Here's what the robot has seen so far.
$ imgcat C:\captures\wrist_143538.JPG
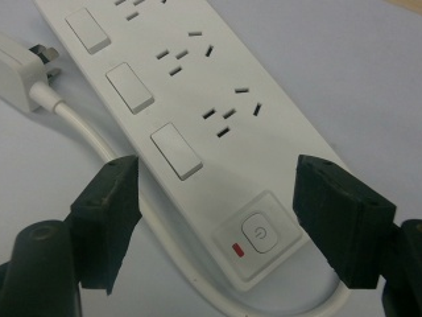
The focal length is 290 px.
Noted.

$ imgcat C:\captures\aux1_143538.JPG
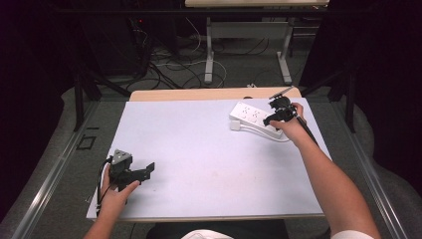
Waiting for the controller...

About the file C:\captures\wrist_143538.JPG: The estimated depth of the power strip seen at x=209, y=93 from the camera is 158 mm.
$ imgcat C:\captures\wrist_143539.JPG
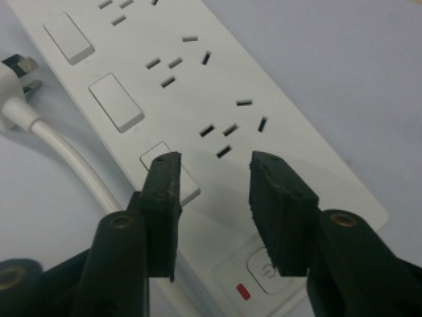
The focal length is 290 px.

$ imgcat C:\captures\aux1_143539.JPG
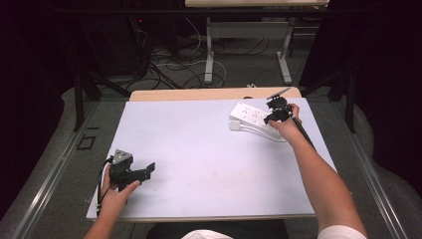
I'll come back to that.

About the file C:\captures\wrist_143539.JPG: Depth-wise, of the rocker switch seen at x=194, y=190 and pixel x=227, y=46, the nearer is the rocker switch seen at x=194, y=190.
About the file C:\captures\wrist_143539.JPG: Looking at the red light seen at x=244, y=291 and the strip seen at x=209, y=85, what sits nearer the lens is the red light.
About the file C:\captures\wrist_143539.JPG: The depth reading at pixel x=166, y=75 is 140 mm.
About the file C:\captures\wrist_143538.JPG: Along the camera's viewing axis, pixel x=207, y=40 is 166 mm out.
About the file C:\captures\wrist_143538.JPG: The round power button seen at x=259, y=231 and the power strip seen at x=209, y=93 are 77 mm apart.
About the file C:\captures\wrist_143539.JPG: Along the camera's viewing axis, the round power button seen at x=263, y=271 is 121 mm out.
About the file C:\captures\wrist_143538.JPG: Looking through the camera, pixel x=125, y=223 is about 81 mm away.
